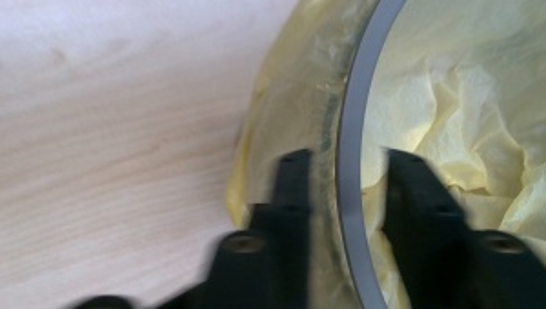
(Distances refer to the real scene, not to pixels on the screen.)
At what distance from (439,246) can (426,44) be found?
0.181 m

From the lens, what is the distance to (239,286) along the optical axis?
0.061 meters

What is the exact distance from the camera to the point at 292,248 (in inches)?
3.08

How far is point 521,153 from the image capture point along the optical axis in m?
0.242

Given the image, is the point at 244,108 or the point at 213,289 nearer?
the point at 213,289

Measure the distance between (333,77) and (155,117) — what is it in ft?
0.911

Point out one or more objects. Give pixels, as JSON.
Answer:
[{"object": "stiff grey ring", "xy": [352, 169]}]

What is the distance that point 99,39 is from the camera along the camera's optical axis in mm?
351

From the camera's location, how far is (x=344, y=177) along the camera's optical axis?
10.3cm

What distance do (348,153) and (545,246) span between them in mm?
183

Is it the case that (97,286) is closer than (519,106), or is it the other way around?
(519,106)

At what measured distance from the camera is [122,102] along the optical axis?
356mm

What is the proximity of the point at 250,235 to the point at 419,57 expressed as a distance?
0.650 ft

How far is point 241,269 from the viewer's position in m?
0.064

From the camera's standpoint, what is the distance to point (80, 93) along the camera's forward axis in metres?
0.347

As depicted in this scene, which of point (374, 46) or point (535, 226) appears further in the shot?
point (535, 226)

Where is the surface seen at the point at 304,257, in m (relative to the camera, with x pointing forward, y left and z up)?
(0.078, -0.007, -0.021)

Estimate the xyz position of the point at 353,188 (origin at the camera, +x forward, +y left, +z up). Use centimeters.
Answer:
(10.1, -2.1, -0.9)
